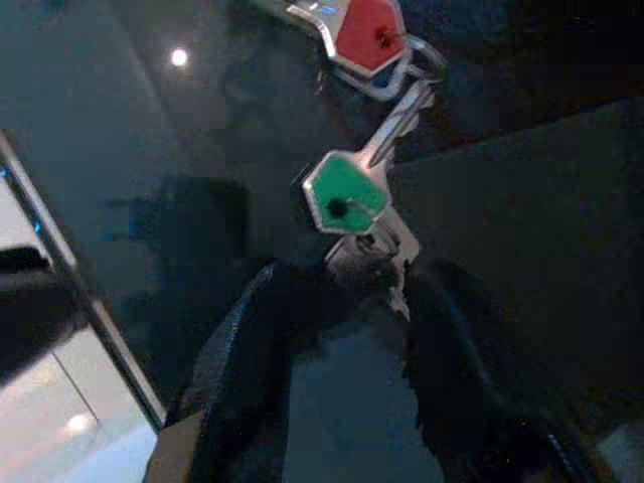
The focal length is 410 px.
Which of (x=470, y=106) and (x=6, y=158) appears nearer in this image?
(x=6, y=158)

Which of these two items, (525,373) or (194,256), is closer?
(525,373)

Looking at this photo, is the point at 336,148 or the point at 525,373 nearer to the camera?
the point at 525,373

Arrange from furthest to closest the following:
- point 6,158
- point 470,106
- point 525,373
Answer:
point 470,106
point 6,158
point 525,373

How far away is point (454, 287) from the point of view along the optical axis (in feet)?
0.27

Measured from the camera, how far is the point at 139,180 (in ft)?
0.32

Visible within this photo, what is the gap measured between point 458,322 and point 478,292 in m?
0.01

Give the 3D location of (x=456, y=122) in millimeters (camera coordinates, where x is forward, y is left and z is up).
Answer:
(114, -38, 33)

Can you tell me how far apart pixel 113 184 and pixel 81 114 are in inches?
0.70

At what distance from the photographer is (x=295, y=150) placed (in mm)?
107

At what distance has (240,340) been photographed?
0.236 feet

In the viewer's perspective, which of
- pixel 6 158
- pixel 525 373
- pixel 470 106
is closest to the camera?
pixel 525 373

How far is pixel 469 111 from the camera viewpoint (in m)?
0.12

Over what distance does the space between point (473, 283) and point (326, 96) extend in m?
0.06

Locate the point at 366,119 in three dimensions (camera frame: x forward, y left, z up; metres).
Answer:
(0.108, -0.012, 0.032)

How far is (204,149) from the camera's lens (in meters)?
0.10

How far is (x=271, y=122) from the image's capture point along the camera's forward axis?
4.21 inches

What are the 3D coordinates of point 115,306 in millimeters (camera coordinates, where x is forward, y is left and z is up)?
(96, 49, -17)

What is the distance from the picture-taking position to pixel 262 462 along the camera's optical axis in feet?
0.20

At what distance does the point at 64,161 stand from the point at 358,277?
0.08 m

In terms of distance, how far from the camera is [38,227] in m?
0.09
